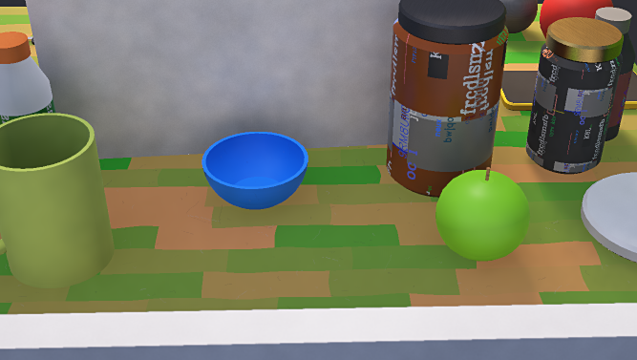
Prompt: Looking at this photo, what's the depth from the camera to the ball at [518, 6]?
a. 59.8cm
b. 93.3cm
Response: b

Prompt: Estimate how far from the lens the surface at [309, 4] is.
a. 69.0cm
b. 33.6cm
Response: a

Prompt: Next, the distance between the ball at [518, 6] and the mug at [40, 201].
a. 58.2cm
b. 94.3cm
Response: a

